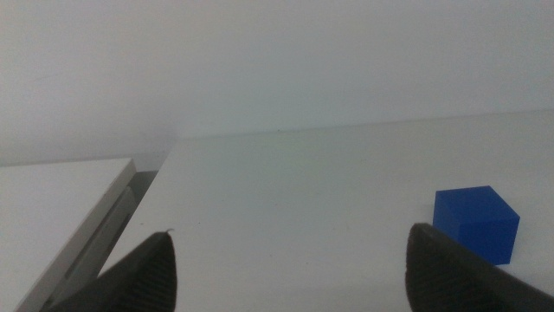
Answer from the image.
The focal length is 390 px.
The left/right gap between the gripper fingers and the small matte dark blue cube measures 16 cm right.
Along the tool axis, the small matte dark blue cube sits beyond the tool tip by 18 cm.
